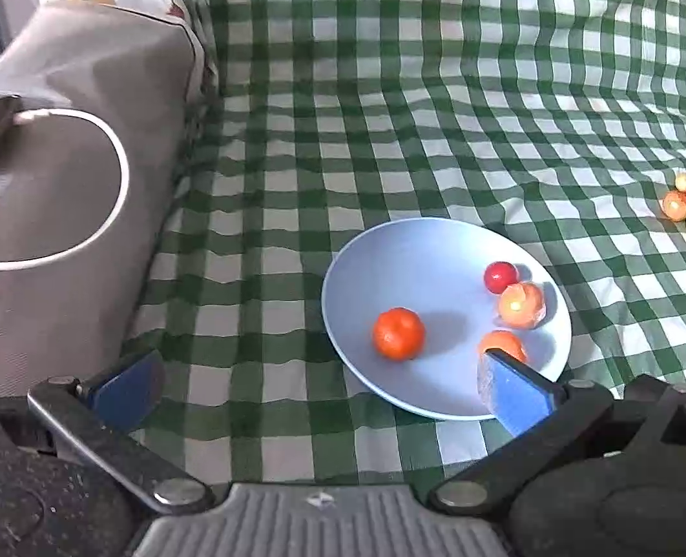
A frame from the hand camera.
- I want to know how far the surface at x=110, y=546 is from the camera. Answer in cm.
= 4.7
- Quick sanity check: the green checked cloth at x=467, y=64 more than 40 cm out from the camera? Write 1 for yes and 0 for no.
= 1
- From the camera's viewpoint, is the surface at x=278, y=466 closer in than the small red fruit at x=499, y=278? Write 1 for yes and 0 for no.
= 1
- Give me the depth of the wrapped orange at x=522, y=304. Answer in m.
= 0.344
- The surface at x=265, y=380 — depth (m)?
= 0.318
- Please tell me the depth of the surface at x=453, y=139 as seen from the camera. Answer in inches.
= 21.2
